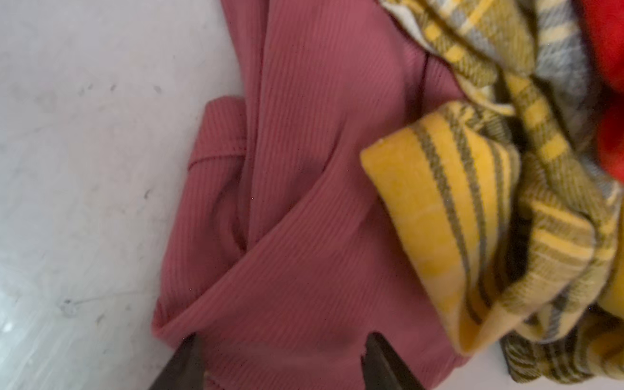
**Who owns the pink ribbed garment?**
I can't tell who owns it from a photo.

**Please report the distance between the lens and pixel (613, 99).**
9.1cm

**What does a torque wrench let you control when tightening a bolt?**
The tightening torque

**how much deeper in the frame is pixel (593, 361) than pixel (464, 96)**
4.8cm

**Looking at this photo, what's the depth of the dusty-rose ribbed cloth at (300, 180)?**
8.9cm

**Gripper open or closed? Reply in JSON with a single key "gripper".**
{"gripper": "open"}

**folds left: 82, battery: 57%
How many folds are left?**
82 folds

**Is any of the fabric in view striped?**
Yes, the yellow fabric has dark stripes.

